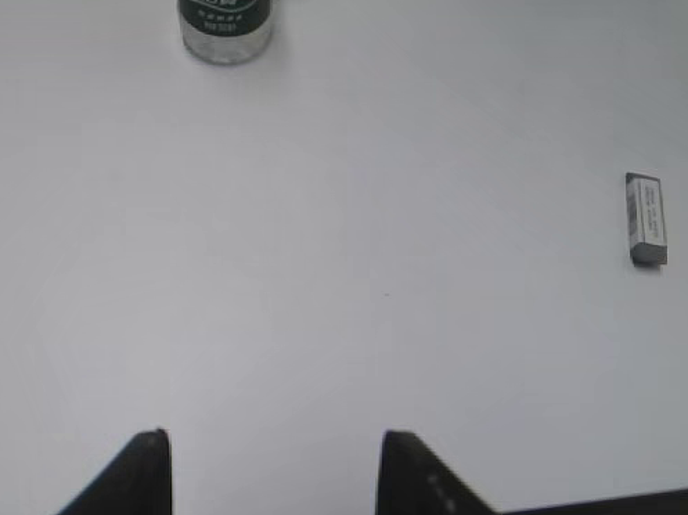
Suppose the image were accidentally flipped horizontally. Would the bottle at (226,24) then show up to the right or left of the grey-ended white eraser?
right
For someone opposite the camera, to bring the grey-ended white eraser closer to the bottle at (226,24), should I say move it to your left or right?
right
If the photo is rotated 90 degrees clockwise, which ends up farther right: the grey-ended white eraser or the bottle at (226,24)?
the bottle
